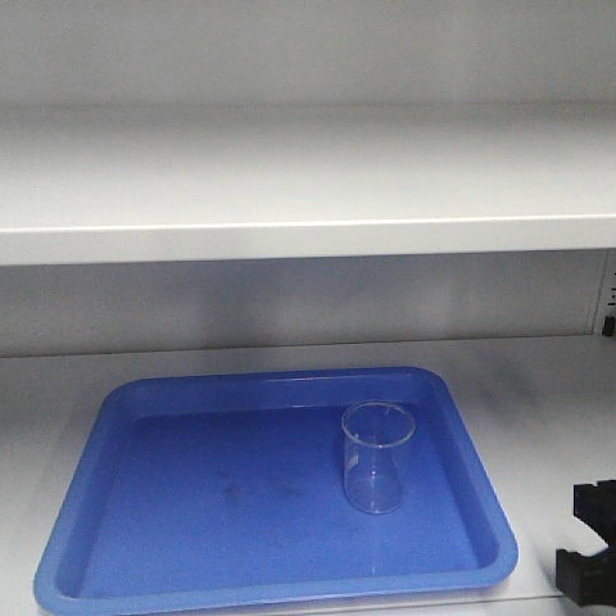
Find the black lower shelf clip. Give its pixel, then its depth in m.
(610, 321), 0.782 m
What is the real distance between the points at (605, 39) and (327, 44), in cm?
28.5
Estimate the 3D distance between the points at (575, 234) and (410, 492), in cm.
28.3
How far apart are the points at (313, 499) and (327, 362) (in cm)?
22.2
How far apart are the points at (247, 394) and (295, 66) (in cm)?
33.3
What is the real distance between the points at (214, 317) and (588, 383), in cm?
42.9
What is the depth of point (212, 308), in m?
0.74
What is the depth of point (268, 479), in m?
0.55
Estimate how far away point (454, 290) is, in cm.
75.4
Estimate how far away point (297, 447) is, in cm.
58.7
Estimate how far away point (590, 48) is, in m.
0.65
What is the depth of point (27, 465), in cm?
56.7
